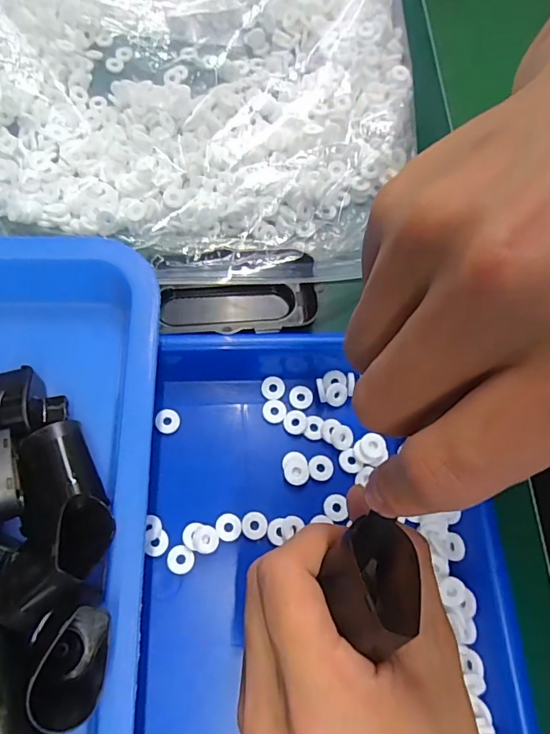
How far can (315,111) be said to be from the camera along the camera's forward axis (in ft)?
1.067

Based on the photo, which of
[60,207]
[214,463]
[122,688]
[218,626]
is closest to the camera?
[122,688]

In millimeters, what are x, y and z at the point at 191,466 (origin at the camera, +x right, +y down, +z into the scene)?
(-47, 54, 257)

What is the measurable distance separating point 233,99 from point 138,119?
70 mm

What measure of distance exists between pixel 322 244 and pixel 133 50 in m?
0.219

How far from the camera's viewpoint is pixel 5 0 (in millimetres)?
311

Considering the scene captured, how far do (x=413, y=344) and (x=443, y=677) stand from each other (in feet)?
0.375

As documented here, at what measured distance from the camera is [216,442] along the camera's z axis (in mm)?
264

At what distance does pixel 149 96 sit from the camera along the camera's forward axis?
32.3 centimetres

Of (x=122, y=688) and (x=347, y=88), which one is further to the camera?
(x=347, y=88)

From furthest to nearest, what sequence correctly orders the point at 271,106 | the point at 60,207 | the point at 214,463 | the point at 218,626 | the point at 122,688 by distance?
1. the point at 271,106
2. the point at 60,207
3. the point at 214,463
4. the point at 218,626
5. the point at 122,688

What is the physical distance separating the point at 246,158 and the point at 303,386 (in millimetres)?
153

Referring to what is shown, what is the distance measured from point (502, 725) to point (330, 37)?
417 mm

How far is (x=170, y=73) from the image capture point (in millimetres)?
354

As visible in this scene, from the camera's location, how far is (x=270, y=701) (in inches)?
5.69

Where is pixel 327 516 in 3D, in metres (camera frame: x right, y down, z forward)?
(0.026, 0.079, 0.252)

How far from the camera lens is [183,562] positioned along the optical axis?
23.8 centimetres

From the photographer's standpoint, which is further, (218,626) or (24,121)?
(24,121)

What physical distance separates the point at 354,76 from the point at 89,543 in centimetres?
33.8

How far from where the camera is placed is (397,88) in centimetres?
34.6

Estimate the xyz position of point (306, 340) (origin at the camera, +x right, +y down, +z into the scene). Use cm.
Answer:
(1.6, -1.4, 26.5)

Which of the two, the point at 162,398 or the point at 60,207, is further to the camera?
the point at 60,207

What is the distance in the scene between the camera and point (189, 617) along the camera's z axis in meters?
0.232
